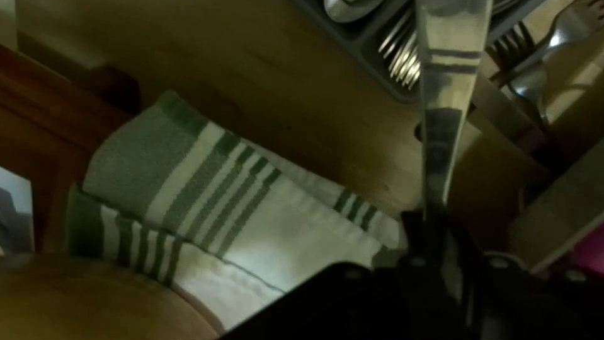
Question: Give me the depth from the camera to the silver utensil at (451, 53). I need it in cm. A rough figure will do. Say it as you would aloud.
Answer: fifteen centimetres

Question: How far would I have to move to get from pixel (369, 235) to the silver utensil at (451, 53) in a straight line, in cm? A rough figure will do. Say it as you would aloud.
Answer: seventeen centimetres

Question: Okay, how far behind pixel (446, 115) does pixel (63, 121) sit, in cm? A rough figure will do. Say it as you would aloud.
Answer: fifteen centimetres

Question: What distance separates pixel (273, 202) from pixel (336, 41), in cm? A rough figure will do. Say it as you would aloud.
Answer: twelve centimetres

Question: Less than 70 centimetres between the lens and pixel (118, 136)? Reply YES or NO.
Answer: YES

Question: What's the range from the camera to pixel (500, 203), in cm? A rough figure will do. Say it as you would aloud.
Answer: forty-one centimetres

